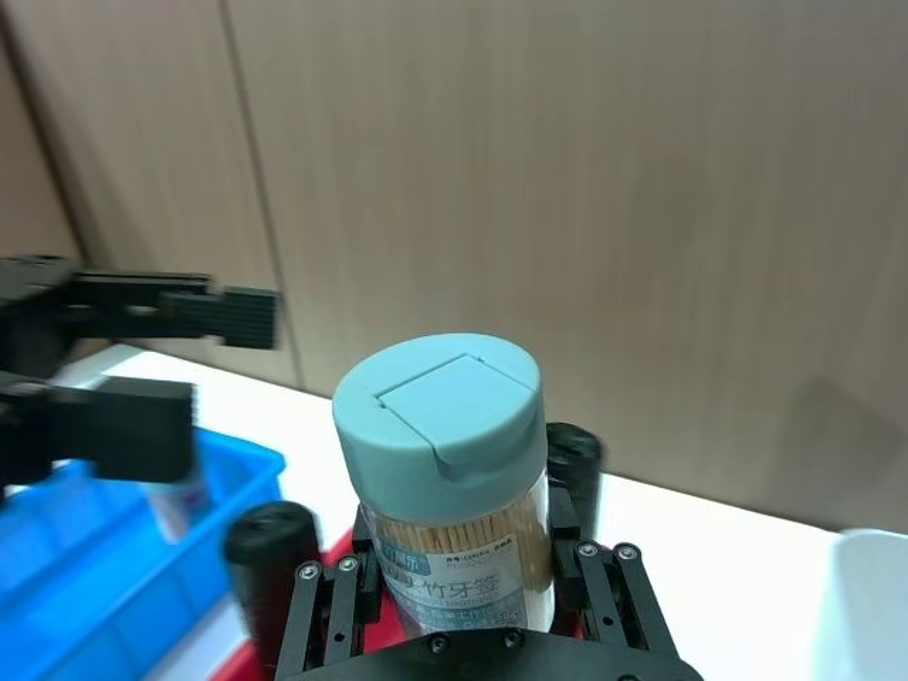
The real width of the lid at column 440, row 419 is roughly 1.6 inches.
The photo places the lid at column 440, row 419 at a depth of 4.2 inches.
